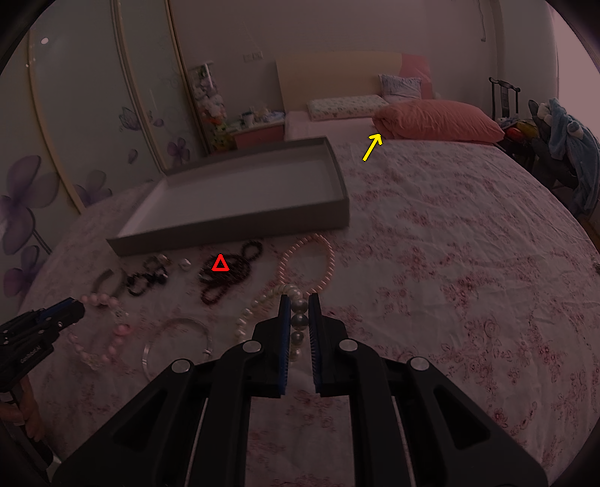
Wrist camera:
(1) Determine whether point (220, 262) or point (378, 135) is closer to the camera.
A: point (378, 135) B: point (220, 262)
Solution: B: point (220, 262)
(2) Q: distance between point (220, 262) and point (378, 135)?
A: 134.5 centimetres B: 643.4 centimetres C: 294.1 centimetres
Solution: A: 134.5 centimetres
